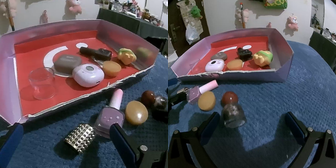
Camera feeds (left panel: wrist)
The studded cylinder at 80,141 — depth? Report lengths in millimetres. 102
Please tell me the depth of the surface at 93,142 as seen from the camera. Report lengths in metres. 0.123
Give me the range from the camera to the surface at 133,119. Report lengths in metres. 0.135
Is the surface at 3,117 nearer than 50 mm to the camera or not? No
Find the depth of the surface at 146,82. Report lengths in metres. 0.223
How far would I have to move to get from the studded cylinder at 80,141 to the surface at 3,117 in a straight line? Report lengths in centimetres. 9.1
